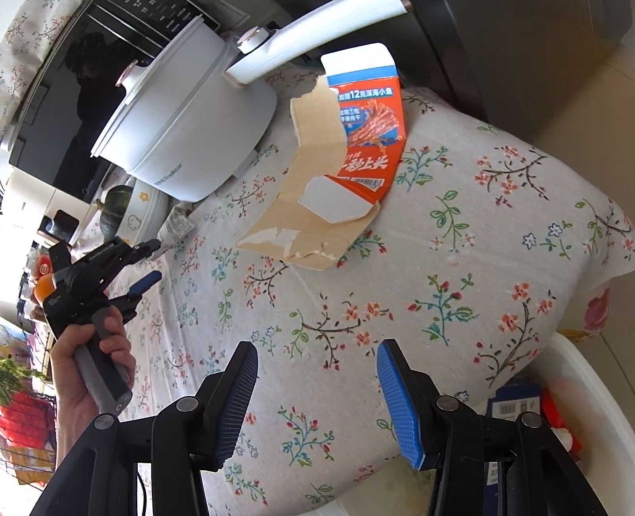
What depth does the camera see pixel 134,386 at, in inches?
14.4 in.
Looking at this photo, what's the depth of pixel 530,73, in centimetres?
28.7 cm.
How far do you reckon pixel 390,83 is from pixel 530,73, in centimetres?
30.8 cm.
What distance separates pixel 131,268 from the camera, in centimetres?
50.7 cm.
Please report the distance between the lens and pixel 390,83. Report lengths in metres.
0.205 m.
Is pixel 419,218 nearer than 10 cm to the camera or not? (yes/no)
No.
